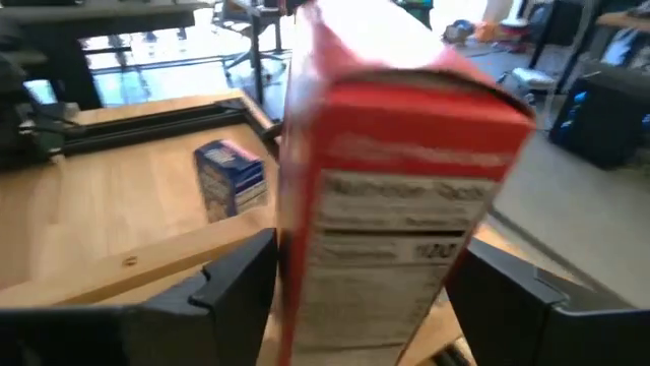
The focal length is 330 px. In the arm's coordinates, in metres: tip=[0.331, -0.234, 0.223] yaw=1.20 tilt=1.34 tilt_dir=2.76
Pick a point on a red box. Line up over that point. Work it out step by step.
Red box: at (395, 193)
Spot straight below the gripper: below the image
Gap right in the image ≈ -0.001 m
Gap up in the image ≈ -0.028 m, ignoring height (the point only appears above the landing spot because of the viewpoint)
Image right, in the arm's axes = (cos(yaw), sin(yaw)) = (cos(1.20), sin(1.20)) = (0.362, 0.932)
Image up, in the arm's axes = (-sin(yaw), cos(yaw)) = (-0.932, 0.362)
Move = gap right × image right + gap up × image up = -0.001 × (0.362, 0.932) + (-0.028) × (-0.932, 0.362) = (0.026, -0.011) m
New position = tip + move = (0.331, -0.234) + (0.026, -0.011) = (0.357, -0.245) m
Distance to move = √(0.026² + (-0.011)²) = 0.028 m
Already lined up (within 0.02 m)? 0.028 ≥ 0.02, so no
